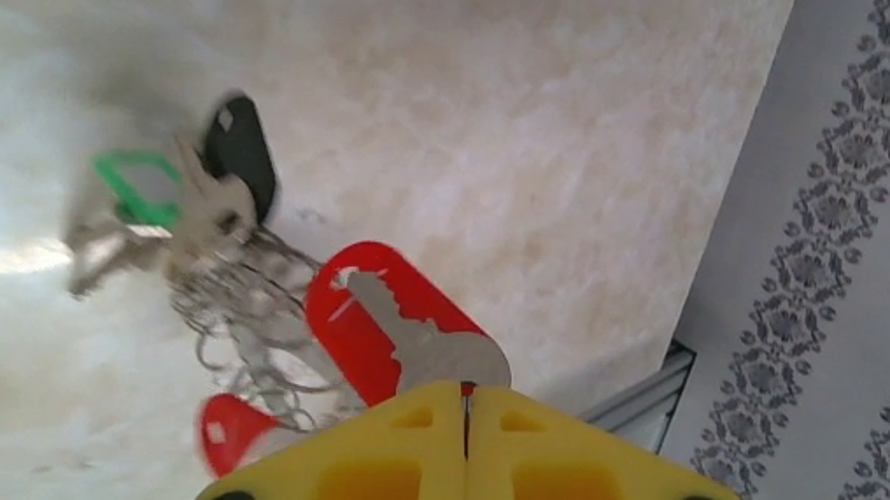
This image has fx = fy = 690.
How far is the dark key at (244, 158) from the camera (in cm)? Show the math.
Actual span ≈ 1.7 cm
Endpoints: (208, 170), (268, 152)
Span in the image = √((268 − 208)² + (170 − 152)²) = 63 px
Distance from the camera = focal length × actual span / span in the image = 690 × 1.7 / 63 = 18.6 cm
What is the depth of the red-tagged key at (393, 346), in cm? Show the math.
Actual span ≈ 2.2 cm
Endpoints: (354, 386), (443, 297)
Span in the image = √((443 − 354)² + (386 − 297)²) = 126 px
Distance from the camera = focal length × actual span / span in the image = 690 × 2.2 / 126 = 12.0 cm
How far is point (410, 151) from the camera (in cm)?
31.9
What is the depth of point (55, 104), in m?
0.206
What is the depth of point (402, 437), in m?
0.075
